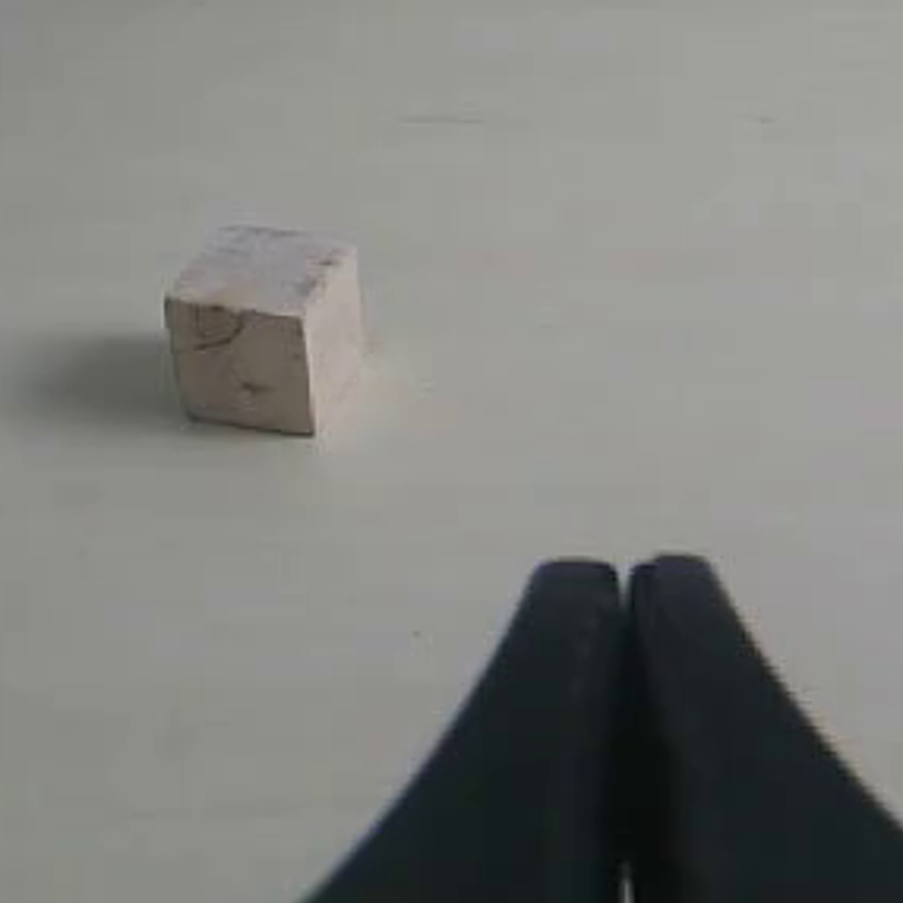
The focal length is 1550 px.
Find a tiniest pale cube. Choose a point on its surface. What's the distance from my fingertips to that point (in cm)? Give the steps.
Where the fingertips would meet: at (623, 690), depth ~ 12.0 cm
Tiniest pale cube: at (266, 333), depth ~ 40.0 cm
Ahead = object depth - fingertip depth = 40.0 - 12.0 = 28.0 cm
Right of the fingertips ~ -8.8 cm
Down from the fingertips ~ -1.3 cm
Straight-line distance = sqrt(ahead**2 + right**2 + down**2) = sqrt(28.0**2 + (-8.8)**2 + (-1.3)**2) = 29.4 cm
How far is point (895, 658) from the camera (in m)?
0.350
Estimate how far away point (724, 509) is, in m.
0.391
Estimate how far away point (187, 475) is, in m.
0.404
